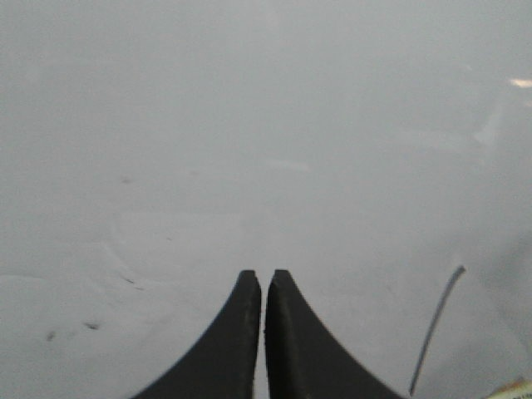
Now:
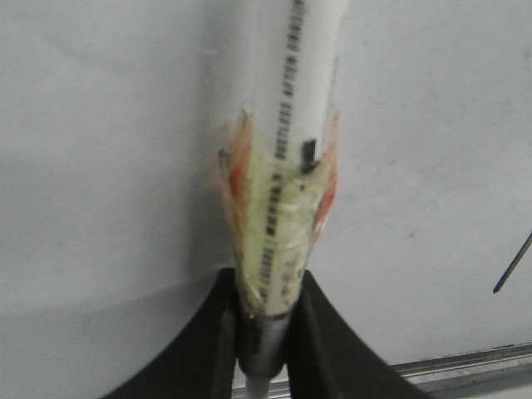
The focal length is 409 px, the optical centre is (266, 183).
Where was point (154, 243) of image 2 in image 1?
out of view
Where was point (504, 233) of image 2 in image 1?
[406, 373]
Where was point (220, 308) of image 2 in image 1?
on the gripper
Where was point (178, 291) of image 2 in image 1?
out of view
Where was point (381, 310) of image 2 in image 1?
out of view
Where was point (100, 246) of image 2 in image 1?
out of view
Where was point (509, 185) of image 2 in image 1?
[400, 349]
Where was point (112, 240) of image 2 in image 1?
out of view
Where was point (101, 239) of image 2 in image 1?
out of view
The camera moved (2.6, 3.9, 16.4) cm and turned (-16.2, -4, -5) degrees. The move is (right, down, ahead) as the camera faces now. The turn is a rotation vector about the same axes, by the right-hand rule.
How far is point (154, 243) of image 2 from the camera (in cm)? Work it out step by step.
Match in image 1: out of view, so can't triangulate
Depth ≈ 10.2 cm
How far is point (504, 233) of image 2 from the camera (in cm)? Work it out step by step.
Match in image 1: (406, 373)
Lens distortion: small
With the camera's turn undone = (406, 373) rotated by (16.2, 4, 5) degrees = (414, 260)
Shift in x = 414 − 504 = -90 px
Pixels from centre = 414 − 266 = 148 px
Depth = (focal length × move right − pixels from centre × move ahead) / shift = (409 × 2.6 − 148 × 16.4) / (-90) = (1063.4 − 2427.2) / (-90) = -1363.8 / (-90) = 15.2 cm
